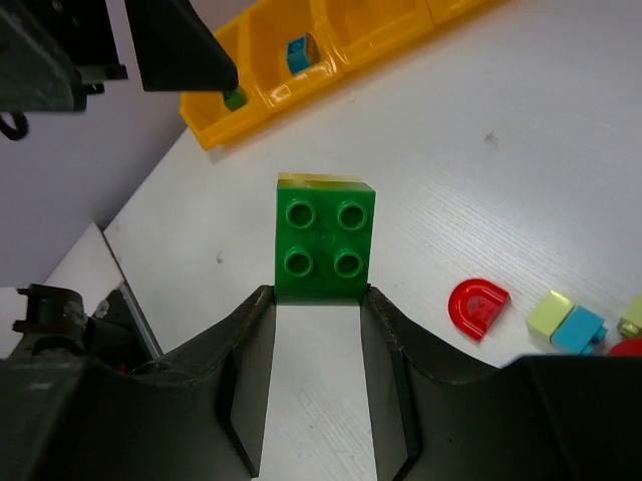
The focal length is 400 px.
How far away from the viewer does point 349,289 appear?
0.434ft

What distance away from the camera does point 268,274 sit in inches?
18.68

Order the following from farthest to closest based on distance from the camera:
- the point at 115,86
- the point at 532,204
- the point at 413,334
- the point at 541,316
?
the point at 115,86, the point at 532,204, the point at 541,316, the point at 413,334

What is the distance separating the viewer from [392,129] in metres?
0.465

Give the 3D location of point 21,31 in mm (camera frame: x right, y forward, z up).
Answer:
(-101, 133, 71)

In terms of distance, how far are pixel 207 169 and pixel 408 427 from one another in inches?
23.76

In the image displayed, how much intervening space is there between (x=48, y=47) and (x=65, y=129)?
0.597 m

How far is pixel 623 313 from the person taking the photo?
0.289 m

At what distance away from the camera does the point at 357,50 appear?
487 millimetres

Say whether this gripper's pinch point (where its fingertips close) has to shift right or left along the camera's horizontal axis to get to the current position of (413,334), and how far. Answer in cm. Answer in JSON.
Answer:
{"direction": "right", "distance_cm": 2.3}

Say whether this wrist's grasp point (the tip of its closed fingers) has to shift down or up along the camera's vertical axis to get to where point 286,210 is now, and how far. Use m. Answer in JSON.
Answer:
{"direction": "up", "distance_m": 0.029}

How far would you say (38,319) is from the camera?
0.432 metres

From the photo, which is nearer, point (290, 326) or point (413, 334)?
point (413, 334)

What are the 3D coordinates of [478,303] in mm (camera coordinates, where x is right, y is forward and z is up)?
(133, 324, -53)

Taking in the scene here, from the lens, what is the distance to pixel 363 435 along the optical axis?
0.348 metres

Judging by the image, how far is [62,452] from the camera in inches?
1.35

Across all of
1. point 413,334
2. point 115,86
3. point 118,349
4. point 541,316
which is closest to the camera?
point 413,334

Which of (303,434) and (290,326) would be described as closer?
(303,434)

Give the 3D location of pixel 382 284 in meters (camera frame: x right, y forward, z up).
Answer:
(0.065, 0.395, -0.045)

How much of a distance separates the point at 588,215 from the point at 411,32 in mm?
290

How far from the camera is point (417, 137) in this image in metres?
0.443

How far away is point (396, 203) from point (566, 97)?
0.188 m

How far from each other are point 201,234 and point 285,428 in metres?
0.295

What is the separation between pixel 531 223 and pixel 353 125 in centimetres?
24.6

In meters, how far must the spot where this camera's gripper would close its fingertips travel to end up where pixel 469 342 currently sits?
0.235

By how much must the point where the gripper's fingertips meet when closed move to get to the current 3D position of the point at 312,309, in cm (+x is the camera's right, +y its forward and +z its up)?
(-0.6, 27.6, -5.5)

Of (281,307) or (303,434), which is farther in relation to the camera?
(281,307)
